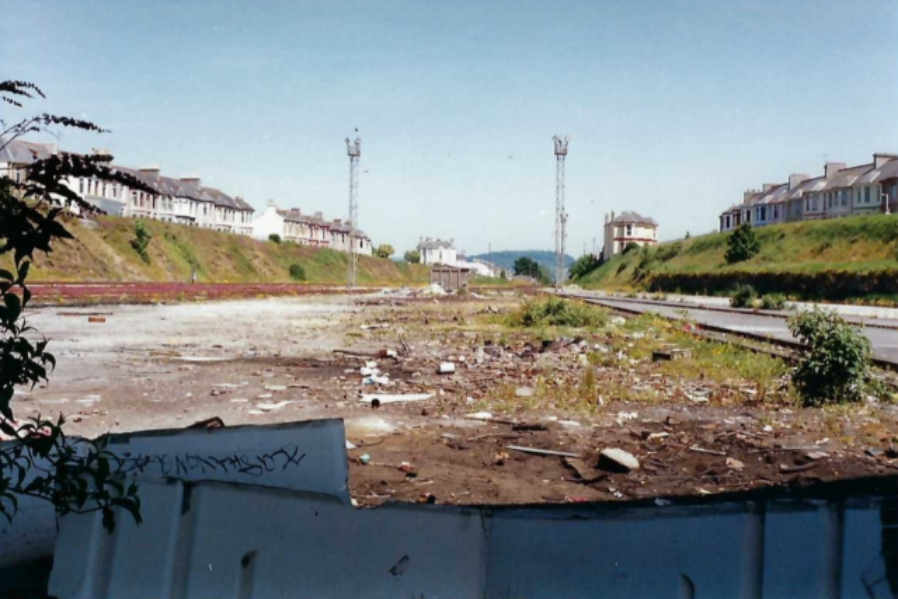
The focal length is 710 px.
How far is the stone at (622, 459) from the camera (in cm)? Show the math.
Edge pixels: (598, 455), (639, 463)
Actual size ≈ 33.5 cm
Size in pixels = √((639 − 598)² + (463 − 455)²) = 42 px
Distance = focal length × actual size / size in pixels = 710 × 33.5 / 42 = 566.3 cm
